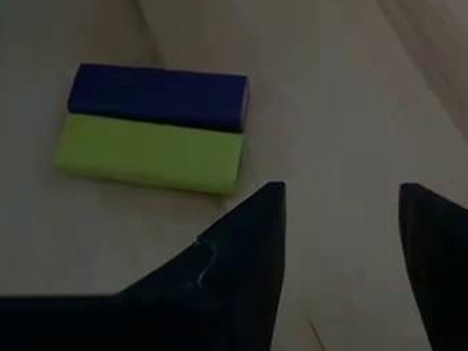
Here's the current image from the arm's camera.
### If the robot grabbed at the view's centre and missed the yellow-green block @ (148, 152), on which side of the yellow-green block @ (148, 152) did that attempt land, left or right?
Right.

### Which of the purple block @ (159, 95) or the yellow-green block @ (148, 152) has the larger y coordinate if y increases upward in the image?
The purple block.

